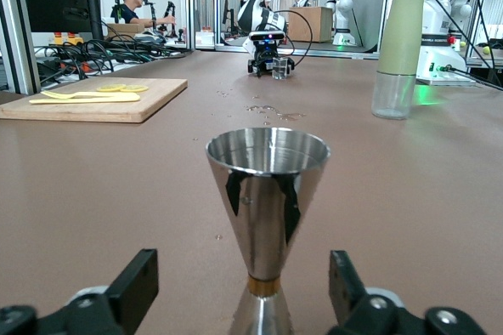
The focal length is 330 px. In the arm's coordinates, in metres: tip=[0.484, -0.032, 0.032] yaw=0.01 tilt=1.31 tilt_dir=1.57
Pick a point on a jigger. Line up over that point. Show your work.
Jigger: at (268, 208)
Where the gripper would land: (245, 326)
Gap right in the picture ≈ 0.011 m
Gap up in the picture ≈ -0.038 m, ignoring height (the point only appears above the landing spot because of the viewpoint)
Picture right, in the arm's axes = (cos(yaw), sin(yaw)) = (cos(0.01), sin(0.01)) = (1.000, 0.010)
Picture up, in the arm's axes = (-sin(yaw), cos(yaw)) = (-0.010, 1.000)
Move = gap right · picture right + gap up · picture up = 0.011 · (1.000, 0.010) + (-0.038) · (-0.010, 1.000) = (0.011, -0.038) m
Goal = tip + move = (0.484, -0.032) + (0.011, -0.038) = (0.495, -0.070) m
Length of the move = √(0.011² + (-0.038)²) = 0.040 m
Lined up to begin with (within 0.02 m)? 0.040 ≥ 0.02, so no
